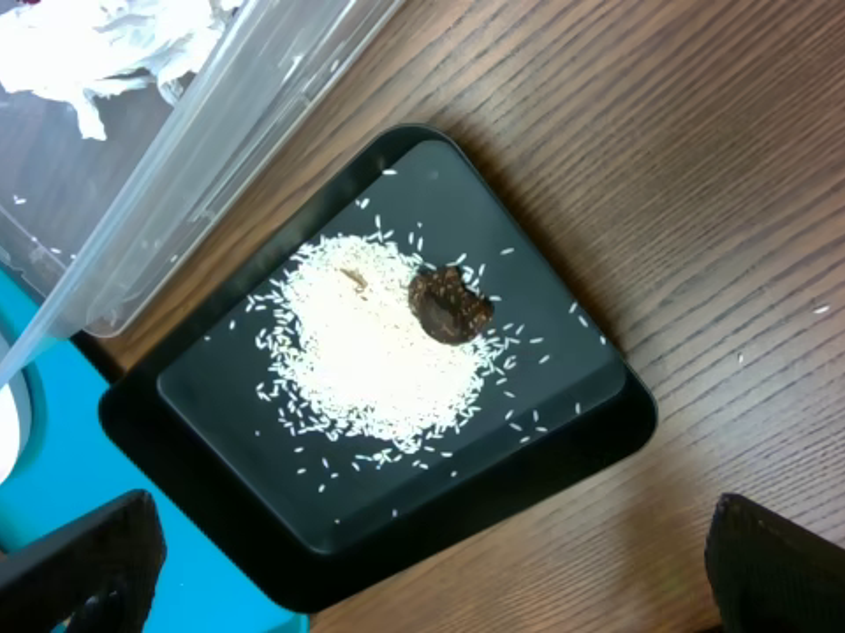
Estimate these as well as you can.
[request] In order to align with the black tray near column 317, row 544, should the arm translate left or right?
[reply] Left.
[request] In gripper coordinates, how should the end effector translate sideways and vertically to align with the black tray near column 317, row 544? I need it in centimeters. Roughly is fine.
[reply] Left 8 centimeters / down 23 centimeters.
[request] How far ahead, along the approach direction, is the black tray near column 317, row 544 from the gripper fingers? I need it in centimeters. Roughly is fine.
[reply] 21 centimeters.
